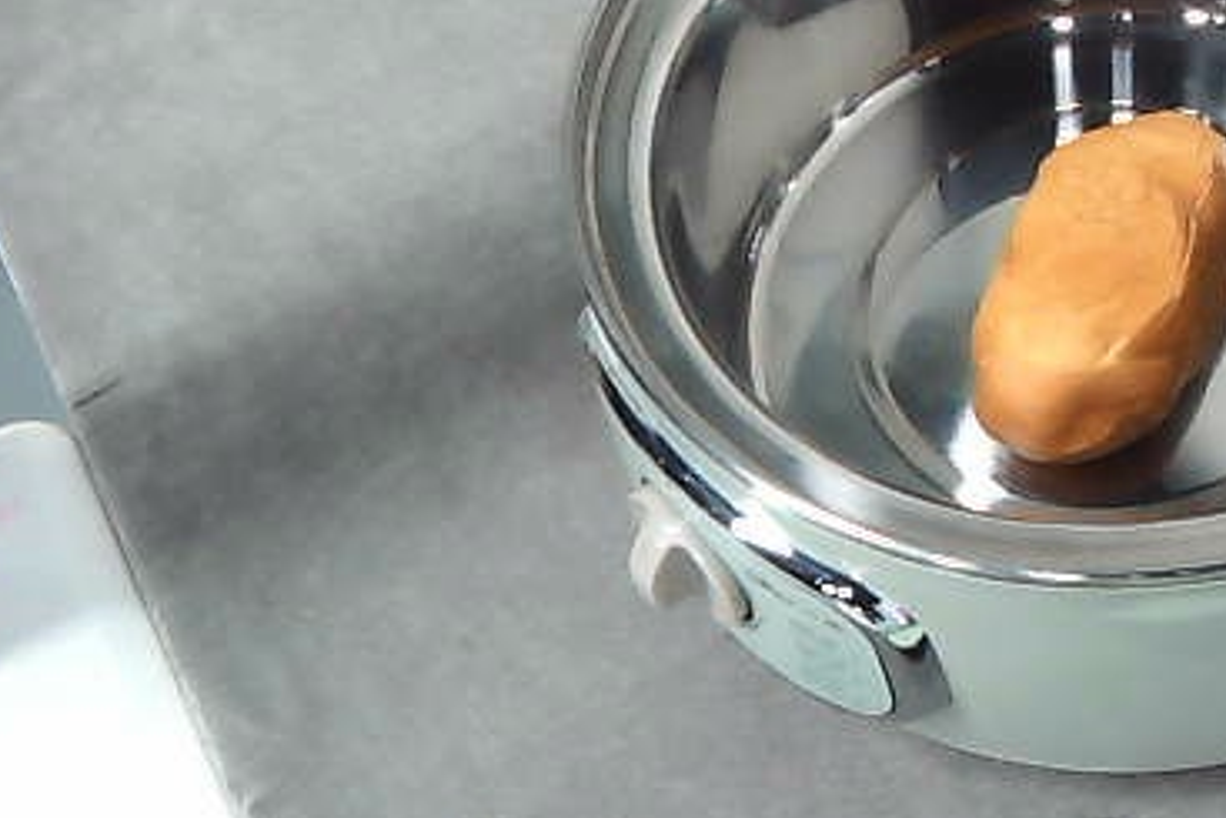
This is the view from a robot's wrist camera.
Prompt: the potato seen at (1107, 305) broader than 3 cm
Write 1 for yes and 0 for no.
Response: 1

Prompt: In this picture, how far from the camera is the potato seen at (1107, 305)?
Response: Somewhere near 0.338 m.

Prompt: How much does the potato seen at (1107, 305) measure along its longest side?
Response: close to 0.088 m

